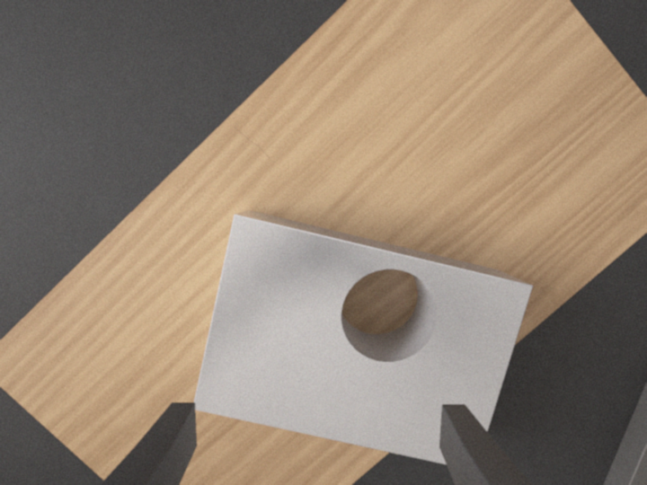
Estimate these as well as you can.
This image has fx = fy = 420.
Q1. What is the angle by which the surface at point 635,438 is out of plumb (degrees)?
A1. about 0°

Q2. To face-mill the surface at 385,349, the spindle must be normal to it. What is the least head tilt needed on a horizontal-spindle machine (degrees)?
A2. about 0°

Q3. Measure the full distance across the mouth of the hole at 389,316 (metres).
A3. about 0.045 m

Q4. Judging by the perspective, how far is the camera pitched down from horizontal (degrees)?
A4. about 82°

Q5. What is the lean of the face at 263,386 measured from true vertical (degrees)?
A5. about 90°

